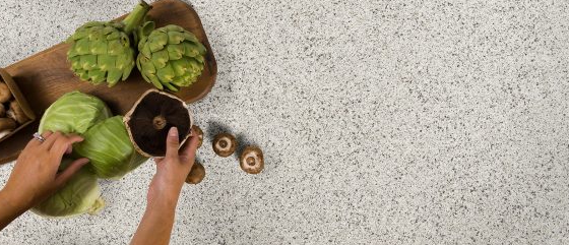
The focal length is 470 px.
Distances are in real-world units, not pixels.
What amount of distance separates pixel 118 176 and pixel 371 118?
502 millimetres

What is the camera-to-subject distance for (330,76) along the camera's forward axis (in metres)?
0.96

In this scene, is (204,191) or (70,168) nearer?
(70,168)

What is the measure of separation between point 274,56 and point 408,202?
41cm

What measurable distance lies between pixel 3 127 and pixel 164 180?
323 millimetres

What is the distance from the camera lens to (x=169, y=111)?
71 centimetres

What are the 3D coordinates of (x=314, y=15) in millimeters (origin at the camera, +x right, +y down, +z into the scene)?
(61, -218, 959)

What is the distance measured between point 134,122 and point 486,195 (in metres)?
0.71

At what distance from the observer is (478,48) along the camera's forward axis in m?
0.95

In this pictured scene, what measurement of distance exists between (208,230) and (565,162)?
2.44ft

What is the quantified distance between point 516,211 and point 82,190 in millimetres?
844

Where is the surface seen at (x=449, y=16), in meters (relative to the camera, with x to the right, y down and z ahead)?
(0.33, -0.21, 0.95)

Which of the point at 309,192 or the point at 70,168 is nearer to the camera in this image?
the point at 70,168

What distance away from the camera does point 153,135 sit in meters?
0.71

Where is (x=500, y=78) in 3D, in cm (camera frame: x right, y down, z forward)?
(43, -9, 95)

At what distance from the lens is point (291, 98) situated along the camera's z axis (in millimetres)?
965

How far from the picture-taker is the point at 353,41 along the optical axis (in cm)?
96

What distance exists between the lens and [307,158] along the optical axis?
0.97m

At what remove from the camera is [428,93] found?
3.14ft

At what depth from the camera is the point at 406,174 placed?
0.97 meters

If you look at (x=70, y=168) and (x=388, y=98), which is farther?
(x=388, y=98)
